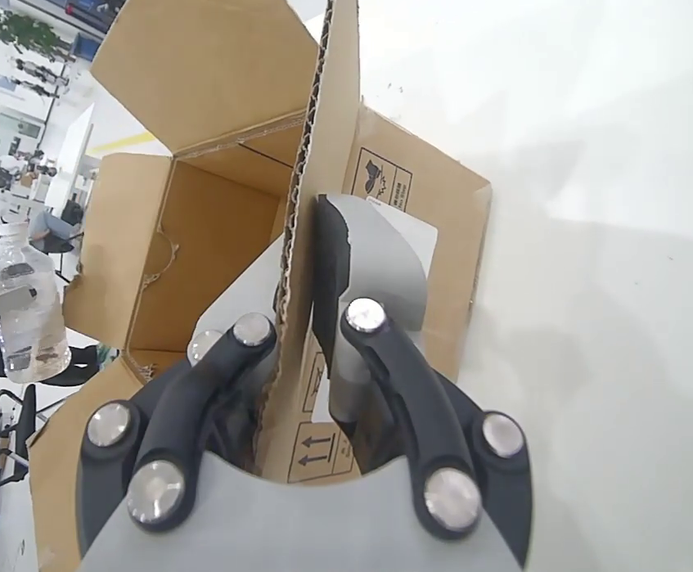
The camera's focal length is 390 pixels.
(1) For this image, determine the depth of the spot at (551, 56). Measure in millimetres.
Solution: 295
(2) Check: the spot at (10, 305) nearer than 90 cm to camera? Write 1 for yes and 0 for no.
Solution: 1
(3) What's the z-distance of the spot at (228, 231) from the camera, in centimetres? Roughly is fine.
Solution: 45
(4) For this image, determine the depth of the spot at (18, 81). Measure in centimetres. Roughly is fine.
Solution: 449
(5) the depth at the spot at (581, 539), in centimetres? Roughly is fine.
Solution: 26
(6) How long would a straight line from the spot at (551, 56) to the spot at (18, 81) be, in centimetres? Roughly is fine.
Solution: 672
